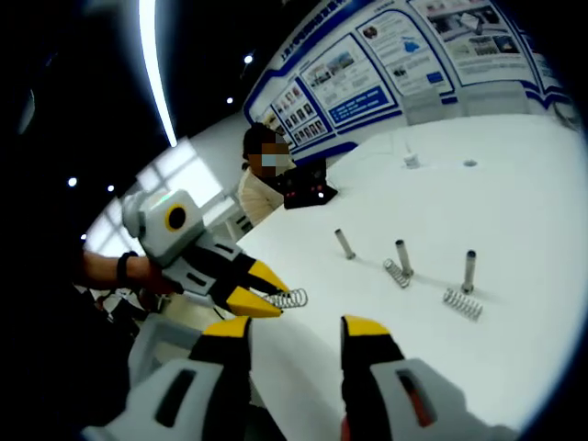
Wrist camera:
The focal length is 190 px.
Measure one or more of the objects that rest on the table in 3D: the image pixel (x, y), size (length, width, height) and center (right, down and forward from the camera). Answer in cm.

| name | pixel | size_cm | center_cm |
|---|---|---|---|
| metal rod | [407, 270] | [1.4, 1.3, 5.5] | [13.8, 5.0, 20.8] |

